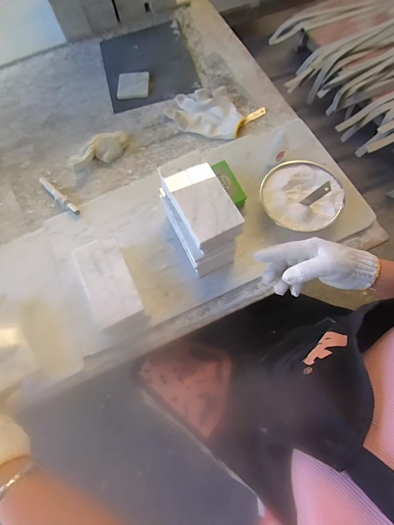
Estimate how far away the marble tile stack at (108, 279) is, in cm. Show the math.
Edges: (93, 241), (125, 322)
Physical size ~ 15.4 cm
Apparent size = sqrt((125 - 93)**2 + (322 - 241)**2) = 87 px
Focal length ~ 270 px
Distance = focal length * physical size / apparent size = 270 * 15.4 / 87 = 47.8 cm
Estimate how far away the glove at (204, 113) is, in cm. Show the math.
Edges: (166, 115), (243, 115)
Physical size ~ 18.1 cm
Apparent size = 243 - 166 = 77 px
Distance = focal length * physical size / apparent size = 270 * 18.1 / 77 = 63.5 cm
